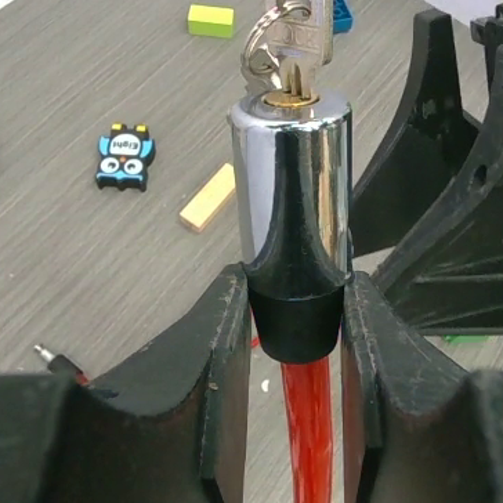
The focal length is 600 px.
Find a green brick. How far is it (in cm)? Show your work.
Pixel: (210, 18)
Opposite edges: (189, 19), (234, 24)
Size in the image = sqrt((234 - 189)^2 + (24 - 19)^2) = 45 px
True size: about 5.3 cm
Distance = focal length * true size / size in the image = 600 * 5.3 / 45 = 70.7 cm
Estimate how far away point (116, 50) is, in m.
0.685
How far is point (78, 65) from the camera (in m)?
0.669
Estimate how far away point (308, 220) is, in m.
0.120
